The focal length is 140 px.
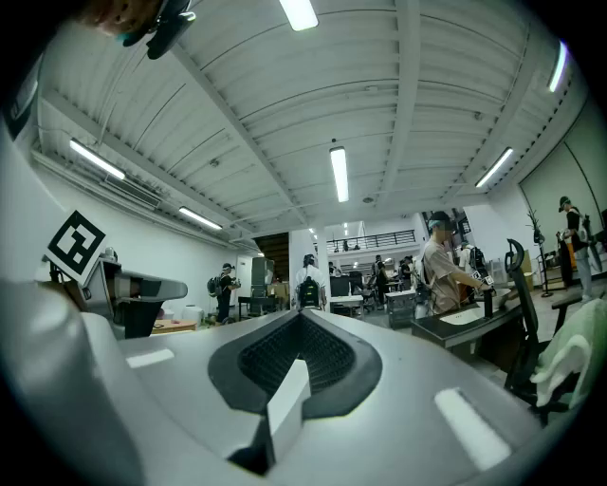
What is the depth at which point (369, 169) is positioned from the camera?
223.9 centimetres

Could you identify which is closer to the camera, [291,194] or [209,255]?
[291,194]

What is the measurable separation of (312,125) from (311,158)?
1.774 feet

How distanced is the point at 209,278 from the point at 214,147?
4069 mm

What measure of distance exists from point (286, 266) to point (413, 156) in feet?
15.928

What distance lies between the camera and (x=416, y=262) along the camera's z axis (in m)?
1.244

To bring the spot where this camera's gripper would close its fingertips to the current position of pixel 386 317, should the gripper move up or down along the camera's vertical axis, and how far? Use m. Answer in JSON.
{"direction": "down", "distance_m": 1.779}

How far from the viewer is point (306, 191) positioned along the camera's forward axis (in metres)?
2.831

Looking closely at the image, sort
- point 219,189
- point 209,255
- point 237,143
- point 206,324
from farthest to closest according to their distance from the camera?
point 209,255
point 206,324
point 219,189
point 237,143

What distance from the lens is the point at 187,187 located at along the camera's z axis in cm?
225.4

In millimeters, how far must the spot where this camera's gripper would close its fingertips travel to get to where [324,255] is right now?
3417

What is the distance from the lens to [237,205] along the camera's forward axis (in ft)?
10.373

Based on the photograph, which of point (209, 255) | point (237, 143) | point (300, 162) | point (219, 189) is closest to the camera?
point (237, 143)

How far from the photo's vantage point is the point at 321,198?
10.170ft

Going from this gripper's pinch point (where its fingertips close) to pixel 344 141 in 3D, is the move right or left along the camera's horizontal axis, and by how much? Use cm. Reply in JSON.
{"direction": "right", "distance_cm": 60.1}

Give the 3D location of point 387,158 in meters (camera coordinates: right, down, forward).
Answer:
(1.398, -1.320, 1.974)

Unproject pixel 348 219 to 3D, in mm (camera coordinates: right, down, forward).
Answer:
(1204, -512, 3613)

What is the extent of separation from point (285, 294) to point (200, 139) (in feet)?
11.740

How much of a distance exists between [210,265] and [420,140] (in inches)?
239.97

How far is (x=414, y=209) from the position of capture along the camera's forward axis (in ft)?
10.171

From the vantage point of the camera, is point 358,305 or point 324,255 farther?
point 324,255

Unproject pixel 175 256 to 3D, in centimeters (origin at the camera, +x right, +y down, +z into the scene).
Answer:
(-348.2, 48.0, 319.5)

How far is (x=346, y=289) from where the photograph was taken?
3.259m

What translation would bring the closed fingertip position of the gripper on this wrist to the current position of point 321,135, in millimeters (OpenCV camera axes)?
(269, -1432, 1542)

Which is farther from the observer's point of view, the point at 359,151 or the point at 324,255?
the point at 324,255

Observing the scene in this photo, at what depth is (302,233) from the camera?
16.705ft

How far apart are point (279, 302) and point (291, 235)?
1.883 meters
